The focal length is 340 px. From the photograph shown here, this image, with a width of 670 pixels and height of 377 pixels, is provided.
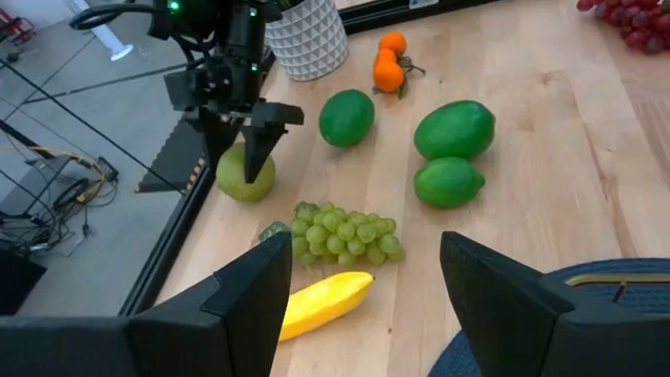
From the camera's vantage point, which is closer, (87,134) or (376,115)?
(376,115)

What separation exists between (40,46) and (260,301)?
6.865 meters

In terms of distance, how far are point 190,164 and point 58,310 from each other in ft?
3.399

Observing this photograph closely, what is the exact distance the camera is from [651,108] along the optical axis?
351mm

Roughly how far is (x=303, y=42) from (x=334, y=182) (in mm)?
261

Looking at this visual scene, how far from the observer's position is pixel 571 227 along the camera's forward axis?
309 mm

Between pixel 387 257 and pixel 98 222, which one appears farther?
pixel 98 222

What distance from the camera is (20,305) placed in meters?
1.947

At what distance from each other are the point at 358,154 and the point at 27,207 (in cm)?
291.3

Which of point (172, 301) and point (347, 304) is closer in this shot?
point (172, 301)

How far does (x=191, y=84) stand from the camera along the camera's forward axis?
13.61 inches

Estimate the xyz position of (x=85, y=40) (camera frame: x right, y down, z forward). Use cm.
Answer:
(-348.2, -209.1, 462.3)

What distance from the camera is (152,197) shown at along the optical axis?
211.0 centimetres

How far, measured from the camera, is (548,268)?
0.296m

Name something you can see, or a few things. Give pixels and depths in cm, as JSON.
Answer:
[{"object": "pear", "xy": [240, 181], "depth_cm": 42.4}]

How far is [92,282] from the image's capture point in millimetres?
1829

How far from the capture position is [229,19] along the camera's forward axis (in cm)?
36.9

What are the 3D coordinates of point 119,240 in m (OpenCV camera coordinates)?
(-1.273, 0.284, 1.964)
